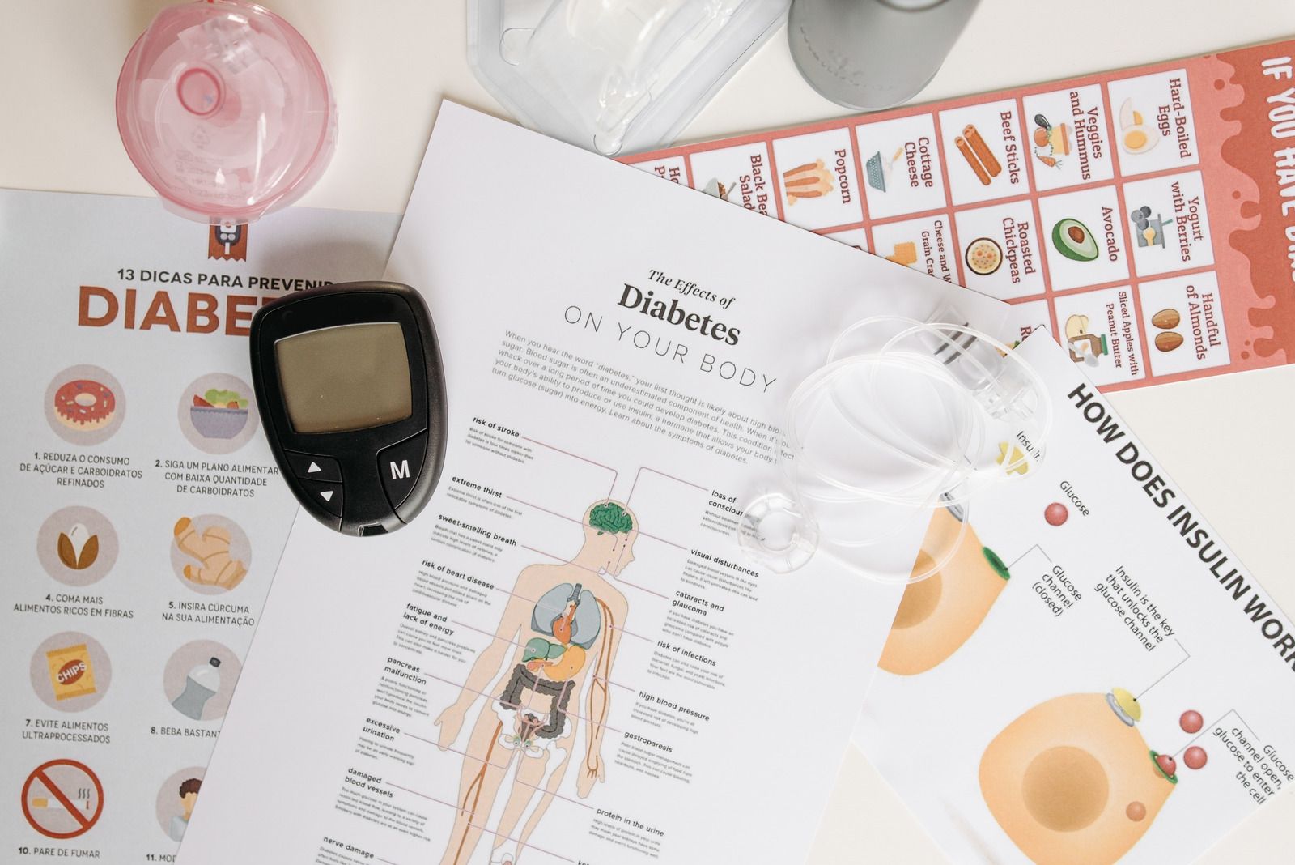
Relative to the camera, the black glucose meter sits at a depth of 0.389 m.
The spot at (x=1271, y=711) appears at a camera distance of 0.419 m.
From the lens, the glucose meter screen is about 0.389 m away.
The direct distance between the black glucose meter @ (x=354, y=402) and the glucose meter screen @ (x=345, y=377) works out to 0.009 m.
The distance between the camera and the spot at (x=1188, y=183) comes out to 0.415 m.
